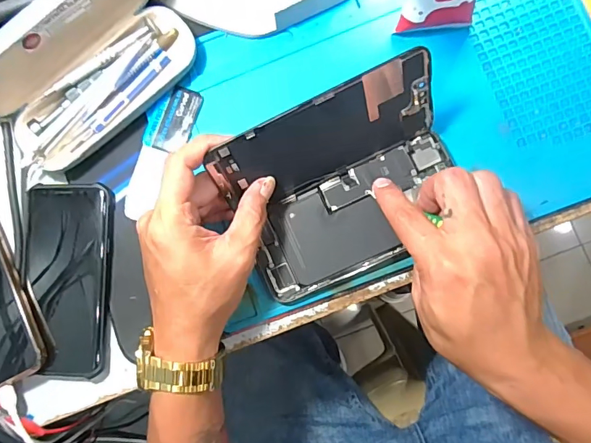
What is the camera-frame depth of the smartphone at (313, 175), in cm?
30.7
